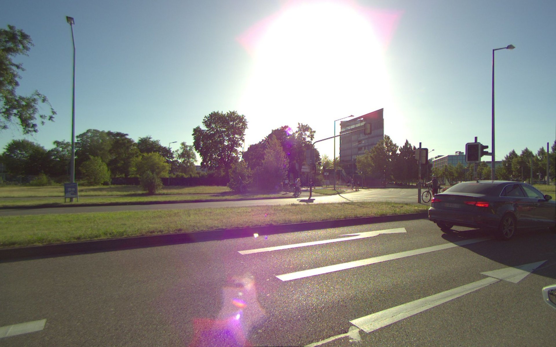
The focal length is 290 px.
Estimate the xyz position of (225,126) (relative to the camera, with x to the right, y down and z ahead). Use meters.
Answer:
(-15.23, -13.13, 79.61)

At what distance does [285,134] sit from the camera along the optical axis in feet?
241

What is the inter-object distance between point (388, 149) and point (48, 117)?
71.0 m

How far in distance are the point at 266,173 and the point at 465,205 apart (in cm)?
3022

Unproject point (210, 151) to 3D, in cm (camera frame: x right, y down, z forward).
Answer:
(-1952, -639, 7954)

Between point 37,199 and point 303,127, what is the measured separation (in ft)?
194

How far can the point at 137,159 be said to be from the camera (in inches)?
2973

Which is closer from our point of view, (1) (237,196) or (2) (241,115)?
(1) (237,196)

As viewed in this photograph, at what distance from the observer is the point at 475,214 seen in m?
6.54

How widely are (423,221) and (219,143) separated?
233ft

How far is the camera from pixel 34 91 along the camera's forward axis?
735 inches

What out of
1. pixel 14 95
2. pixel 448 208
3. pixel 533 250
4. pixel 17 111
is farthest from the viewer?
pixel 17 111

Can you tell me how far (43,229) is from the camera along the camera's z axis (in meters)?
6.12

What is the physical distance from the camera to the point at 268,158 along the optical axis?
4079 cm

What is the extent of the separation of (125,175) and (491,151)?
81185 mm

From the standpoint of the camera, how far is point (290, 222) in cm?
779

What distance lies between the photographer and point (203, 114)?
7808 centimetres

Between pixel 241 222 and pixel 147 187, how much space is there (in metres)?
21.5

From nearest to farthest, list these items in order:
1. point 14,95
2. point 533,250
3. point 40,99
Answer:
point 533,250, point 14,95, point 40,99

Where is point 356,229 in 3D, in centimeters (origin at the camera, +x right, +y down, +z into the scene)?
(206, 141, 772)

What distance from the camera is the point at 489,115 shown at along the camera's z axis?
1859 cm

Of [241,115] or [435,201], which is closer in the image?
[435,201]

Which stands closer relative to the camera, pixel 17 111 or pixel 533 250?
pixel 533 250
